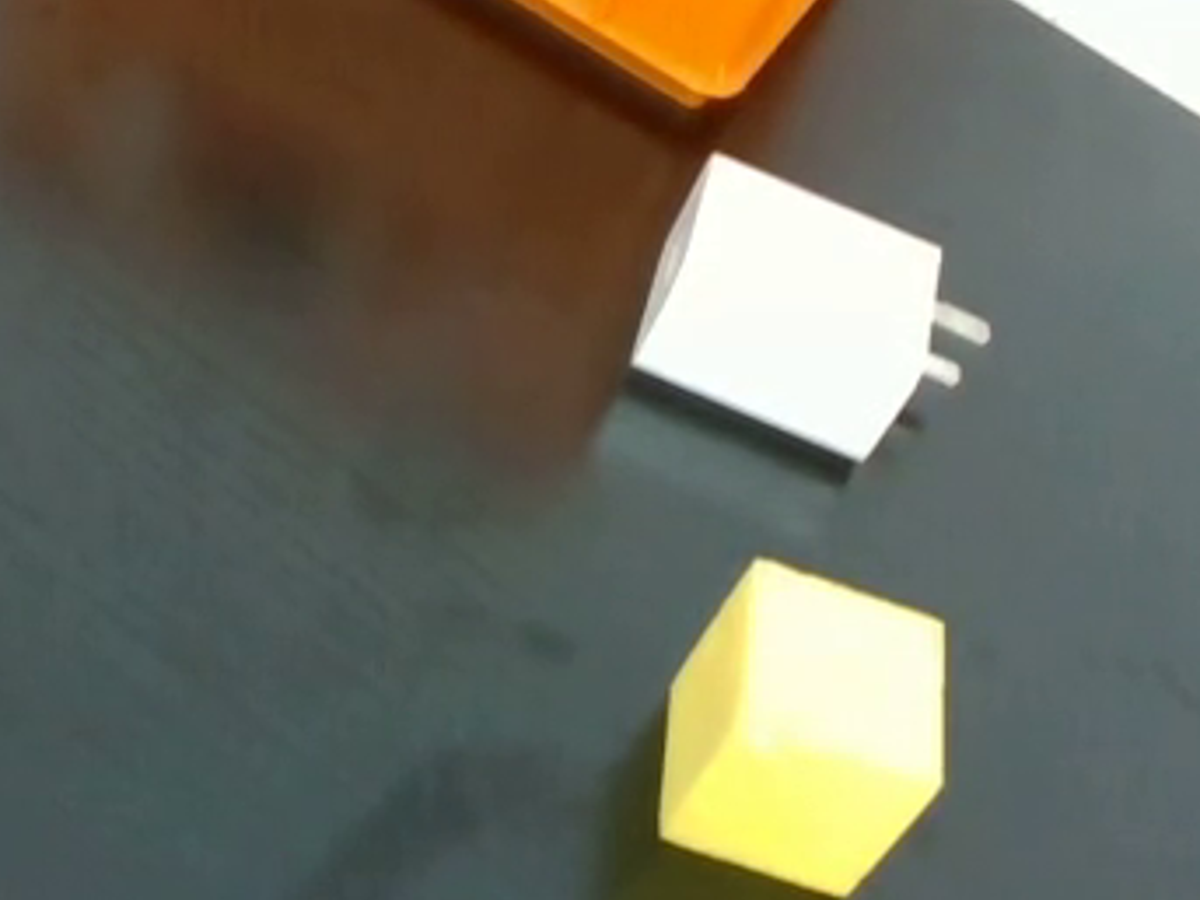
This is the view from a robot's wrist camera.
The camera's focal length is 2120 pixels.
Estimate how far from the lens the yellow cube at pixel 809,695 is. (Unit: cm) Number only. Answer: 34.2
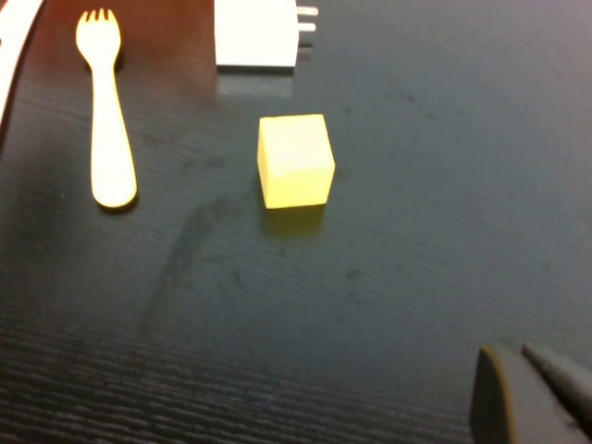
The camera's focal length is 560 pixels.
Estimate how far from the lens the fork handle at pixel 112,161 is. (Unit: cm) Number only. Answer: 30.9
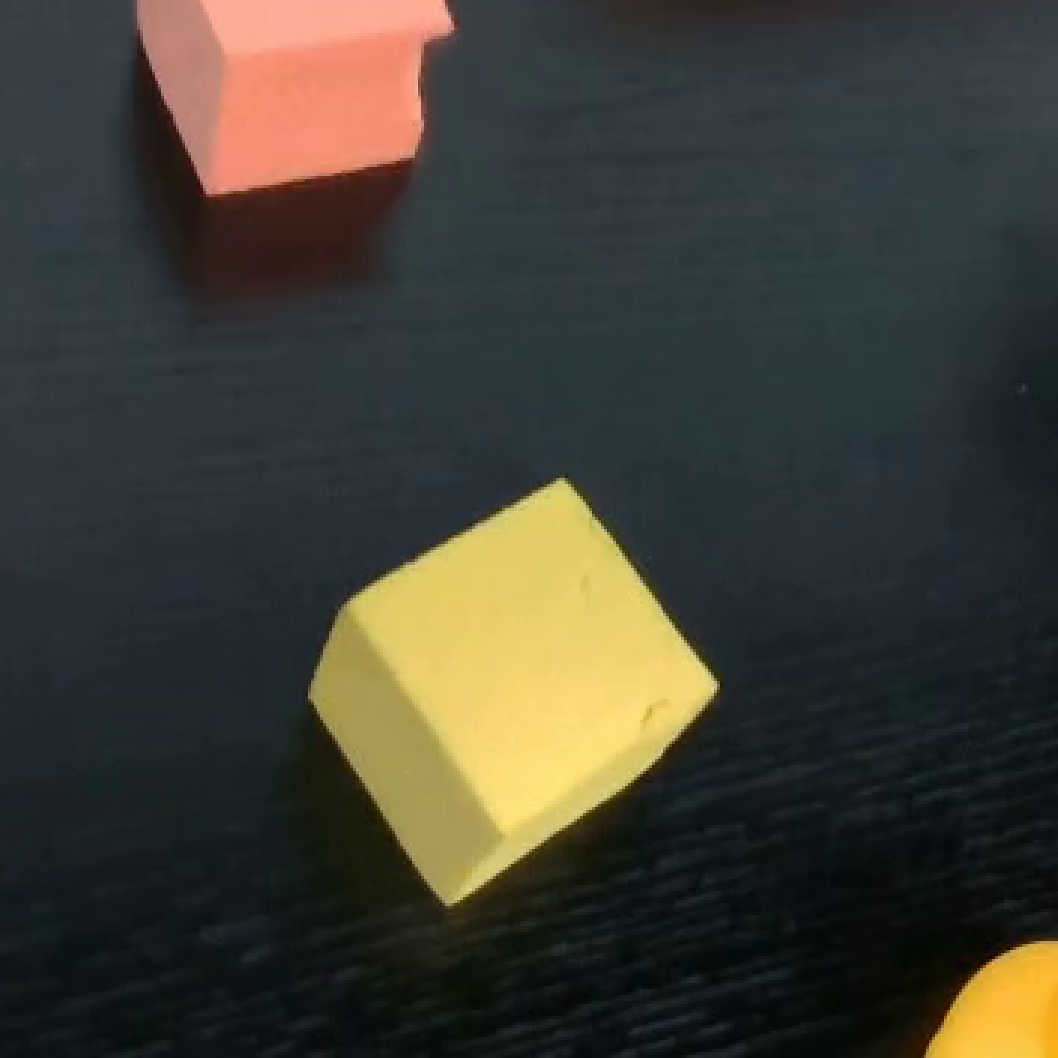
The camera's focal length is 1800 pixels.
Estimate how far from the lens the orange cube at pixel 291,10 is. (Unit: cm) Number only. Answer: 27.6
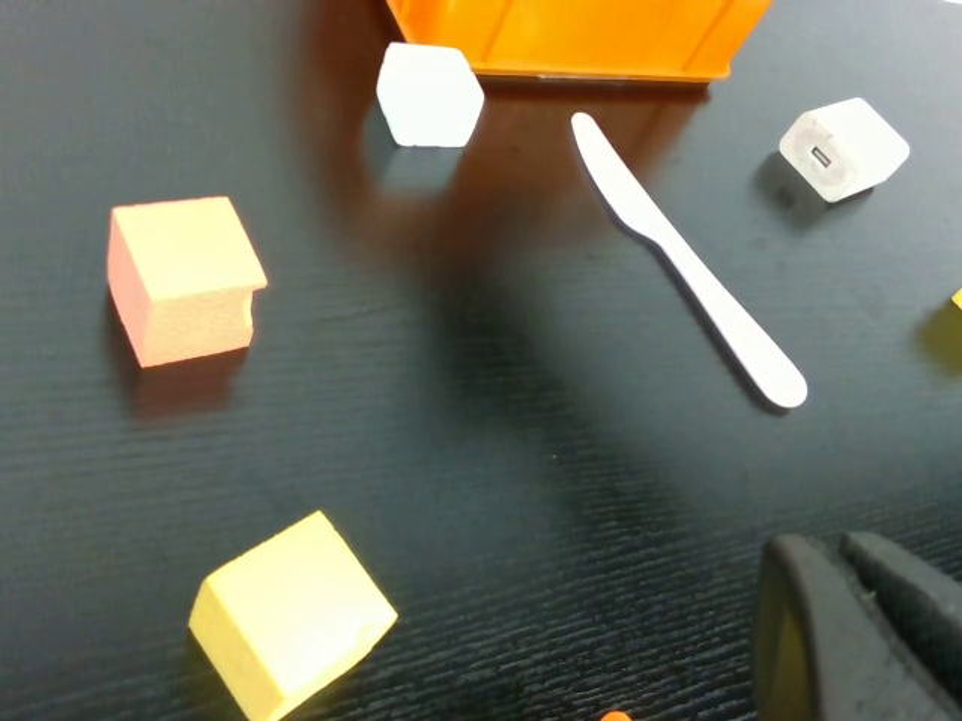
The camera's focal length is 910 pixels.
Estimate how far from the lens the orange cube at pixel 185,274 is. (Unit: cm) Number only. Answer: 28.0
